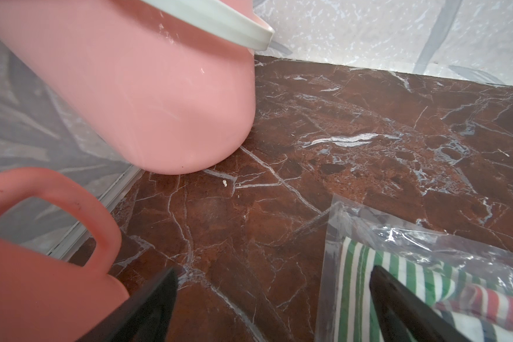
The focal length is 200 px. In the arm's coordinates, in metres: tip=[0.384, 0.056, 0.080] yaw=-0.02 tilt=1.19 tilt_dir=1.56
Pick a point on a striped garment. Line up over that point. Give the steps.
Striped garment: pixel (356, 326)
Where the gripper would land: (275, 302)
Gap right in the image ≈ 0.054 m
Gap up in the image ≈ -0.014 m
Image right, in the arm's axes = (cos(yaw), sin(yaw)) = (cos(-0.02), sin(-0.02)) = (1.000, -0.020)
Image up, in the arm's axes = (-sin(yaw), cos(yaw)) = (0.020, 1.000)
Move = gap right * image right + gap up * image up = 0.054 * (1.000, -0.020) + (-0.014) * (0.020, 1.000) = (0.054, -0.015) m
Target = tip + move = (0.384, 0.056) + (0.054, -0.015) = (0.438, 0.041) m
Distance to move = sqrt(0.054^2 + (-0.015)^2) = 0.056 m
Lined up to begin with (within 0.02 m)? 0.056 >= 0.02, so no
